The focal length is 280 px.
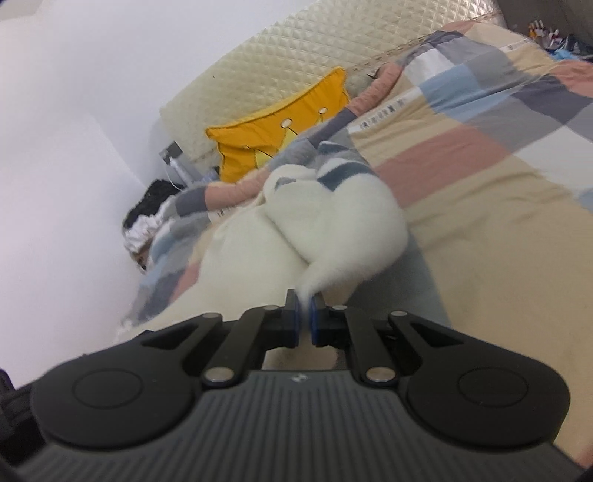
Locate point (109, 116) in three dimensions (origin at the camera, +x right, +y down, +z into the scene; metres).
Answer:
(-1.234, -0.722, 1.323)

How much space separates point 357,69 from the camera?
1021 mm

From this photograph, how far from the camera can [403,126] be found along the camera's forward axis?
64.4 cm

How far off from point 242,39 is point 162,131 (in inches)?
27.82

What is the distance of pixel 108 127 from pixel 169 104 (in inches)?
23.37

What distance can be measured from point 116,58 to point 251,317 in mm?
1802

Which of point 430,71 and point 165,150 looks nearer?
point 430,71

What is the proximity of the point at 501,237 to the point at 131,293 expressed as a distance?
1568 mm

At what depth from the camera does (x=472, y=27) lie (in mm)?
645

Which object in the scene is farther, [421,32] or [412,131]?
[421,32]

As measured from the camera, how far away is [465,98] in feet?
1.845

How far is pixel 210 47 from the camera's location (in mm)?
1094

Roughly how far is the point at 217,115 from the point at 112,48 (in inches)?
35.21

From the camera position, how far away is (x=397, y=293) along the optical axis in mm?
305

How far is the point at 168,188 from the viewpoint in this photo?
4.898 feet

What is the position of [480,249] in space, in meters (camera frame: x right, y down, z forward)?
(0.215, 0.024, 0.283)

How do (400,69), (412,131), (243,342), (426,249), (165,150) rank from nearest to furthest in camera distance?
(243,342)
(426,249)
(412,131)
(400,69)
(165,150)

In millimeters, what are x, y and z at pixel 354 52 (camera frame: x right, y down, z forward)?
(222, -759, 986)

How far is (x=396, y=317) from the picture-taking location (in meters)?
0.088

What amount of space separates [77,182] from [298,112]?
1.264 m

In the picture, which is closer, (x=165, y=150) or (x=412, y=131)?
(x=412, y=131)

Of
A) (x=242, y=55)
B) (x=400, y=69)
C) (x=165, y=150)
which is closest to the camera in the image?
(x=400, y=69)

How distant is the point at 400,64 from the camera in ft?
2.448
